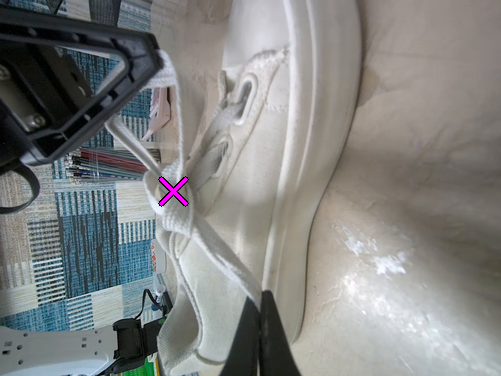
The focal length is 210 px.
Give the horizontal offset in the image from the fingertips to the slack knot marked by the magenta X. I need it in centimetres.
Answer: Close to 4.1 cm left.
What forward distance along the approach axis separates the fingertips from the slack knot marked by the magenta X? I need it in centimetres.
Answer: Roughly 3.2 cm ahead of the tips.
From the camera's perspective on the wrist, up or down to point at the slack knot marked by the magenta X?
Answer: Needs to go up.
